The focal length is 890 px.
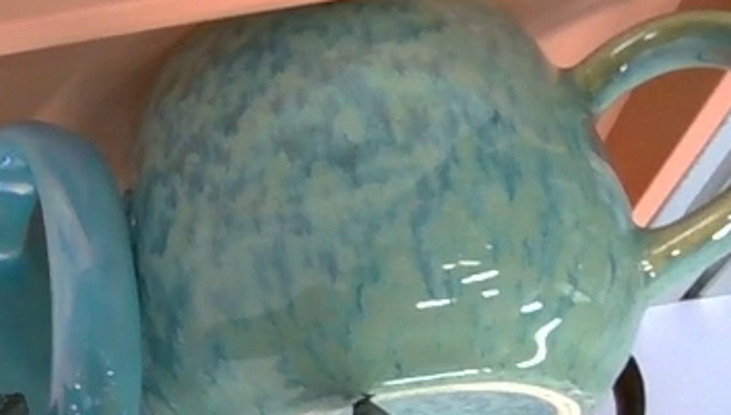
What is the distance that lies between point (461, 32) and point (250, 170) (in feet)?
0.163

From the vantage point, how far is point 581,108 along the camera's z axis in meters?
0.182

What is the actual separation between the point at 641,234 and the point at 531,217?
0.098 ft

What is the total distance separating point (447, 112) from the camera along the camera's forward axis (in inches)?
6.32

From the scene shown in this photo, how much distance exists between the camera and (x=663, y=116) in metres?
0.237

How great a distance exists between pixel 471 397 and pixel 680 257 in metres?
0.048

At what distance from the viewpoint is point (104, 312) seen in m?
0.145

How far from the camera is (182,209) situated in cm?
16.1

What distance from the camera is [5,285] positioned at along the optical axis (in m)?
0.166

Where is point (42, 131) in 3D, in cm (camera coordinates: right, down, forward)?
(-6.2, -1.5, 16.5)

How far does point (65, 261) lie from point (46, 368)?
0.082ft

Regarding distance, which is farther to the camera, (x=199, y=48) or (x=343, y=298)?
(x=199, y=48)

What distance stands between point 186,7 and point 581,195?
0.076 metres

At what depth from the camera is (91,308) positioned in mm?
144

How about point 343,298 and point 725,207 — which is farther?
point 725,207

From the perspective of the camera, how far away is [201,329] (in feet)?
0.503

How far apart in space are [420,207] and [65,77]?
0.090 meters

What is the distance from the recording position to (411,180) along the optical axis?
152mm

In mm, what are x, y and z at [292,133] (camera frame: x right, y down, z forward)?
(-13, -13, 158)

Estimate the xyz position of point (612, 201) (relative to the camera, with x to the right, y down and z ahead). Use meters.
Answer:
(0.043, -0.001, 0.171)
